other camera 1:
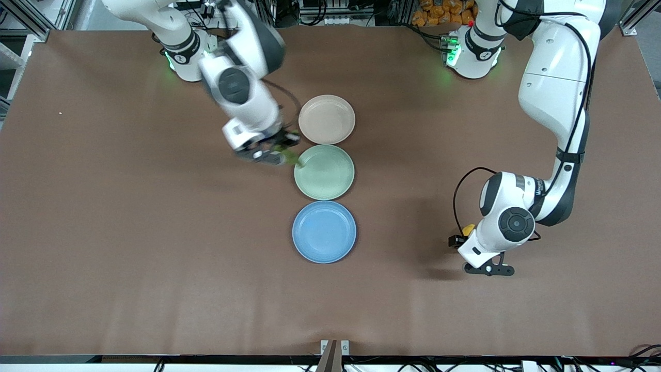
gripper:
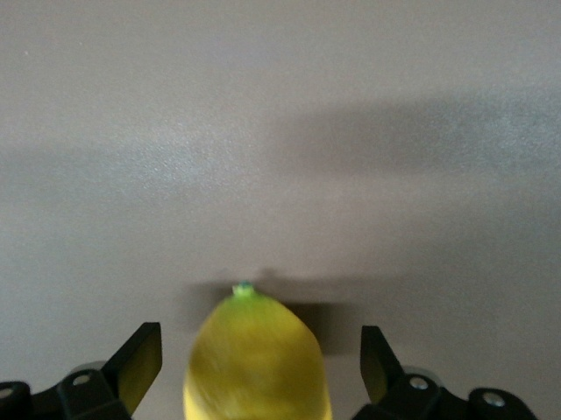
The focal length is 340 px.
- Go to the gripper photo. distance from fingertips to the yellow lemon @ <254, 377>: 3.7 cm
